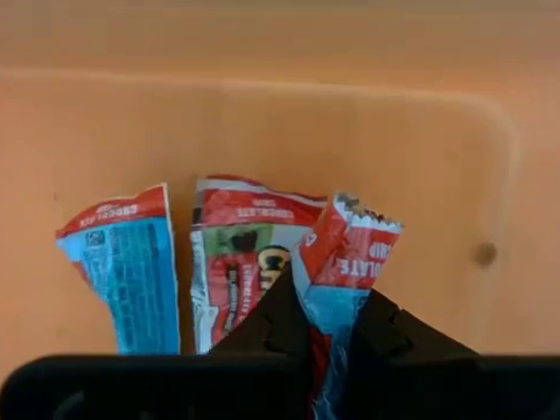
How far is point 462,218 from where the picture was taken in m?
0.124

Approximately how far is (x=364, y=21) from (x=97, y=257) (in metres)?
0.110

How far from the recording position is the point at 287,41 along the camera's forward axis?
12.5 cm

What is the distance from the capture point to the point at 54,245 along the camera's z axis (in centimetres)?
15.2

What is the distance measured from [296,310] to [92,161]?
0.110 metres

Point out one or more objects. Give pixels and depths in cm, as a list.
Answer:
- red-and-blue bar (351, 263): 7.3 cm

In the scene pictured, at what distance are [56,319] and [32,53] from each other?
4.19 inches

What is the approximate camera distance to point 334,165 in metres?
0.129

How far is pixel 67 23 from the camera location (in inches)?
5.40

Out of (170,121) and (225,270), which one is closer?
(225,270)

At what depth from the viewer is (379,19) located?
0.120 meters

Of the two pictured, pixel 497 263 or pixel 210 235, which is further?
pixel 497 263

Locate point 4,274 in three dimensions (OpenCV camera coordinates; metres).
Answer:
(-0.117, 0.027, 0.157)

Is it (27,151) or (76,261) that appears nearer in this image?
(76,261)

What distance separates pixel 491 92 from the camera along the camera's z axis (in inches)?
4.62

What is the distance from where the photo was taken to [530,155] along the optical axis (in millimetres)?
118

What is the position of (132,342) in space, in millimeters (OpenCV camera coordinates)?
(-45, 40, 114)

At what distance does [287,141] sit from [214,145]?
0.026 meters
